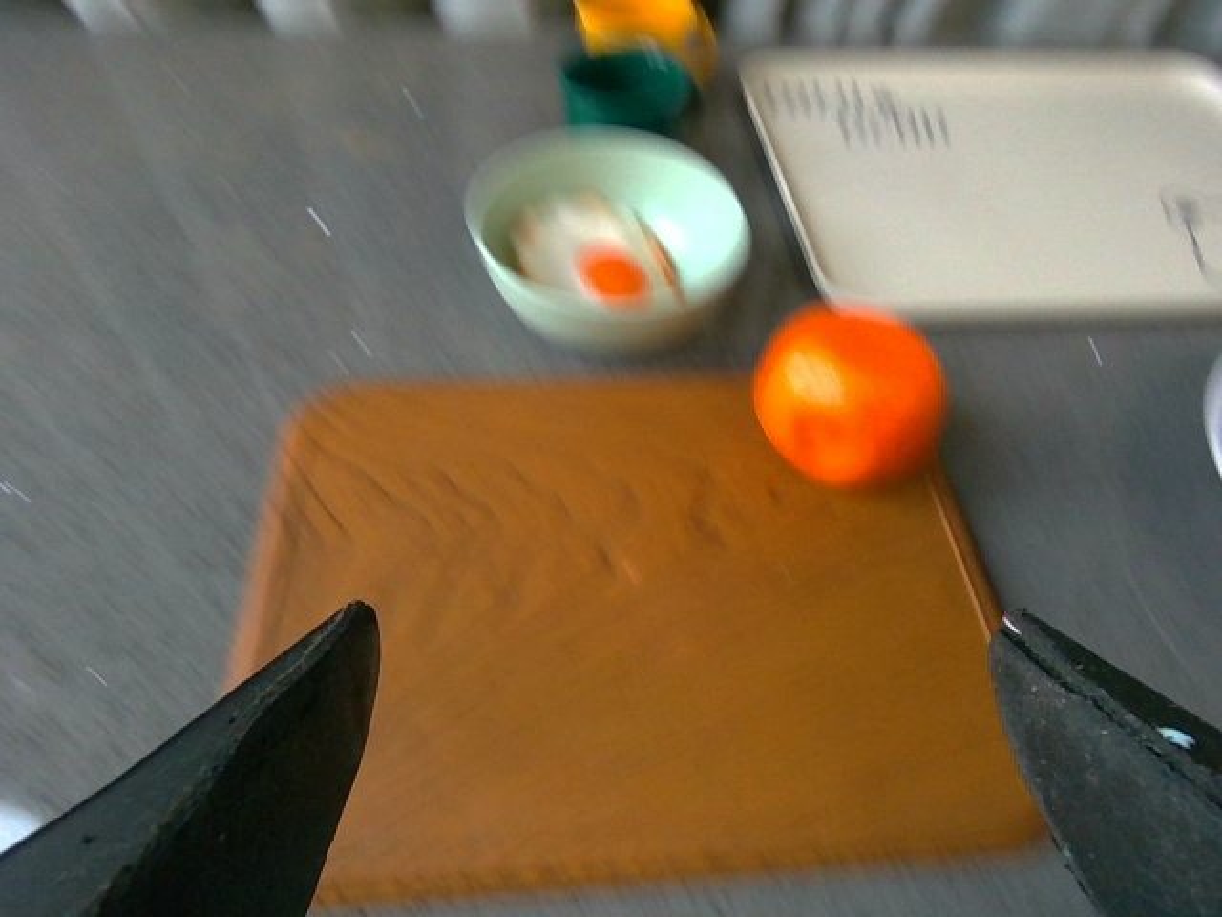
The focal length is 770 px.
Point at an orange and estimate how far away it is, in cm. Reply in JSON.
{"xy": [850, 386], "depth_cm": 28.6}
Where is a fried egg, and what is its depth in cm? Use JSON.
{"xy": [579, 243], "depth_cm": 38.6}
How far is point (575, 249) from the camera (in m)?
0.384
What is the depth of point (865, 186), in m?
0.481
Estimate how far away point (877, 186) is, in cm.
48.1
